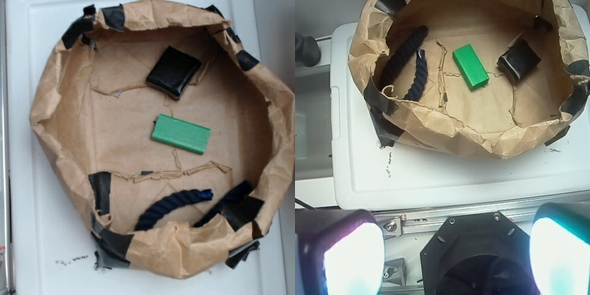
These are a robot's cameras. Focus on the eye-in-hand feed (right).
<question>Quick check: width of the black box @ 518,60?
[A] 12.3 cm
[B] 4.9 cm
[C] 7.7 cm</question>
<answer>[B] 4.9 cm</answer>
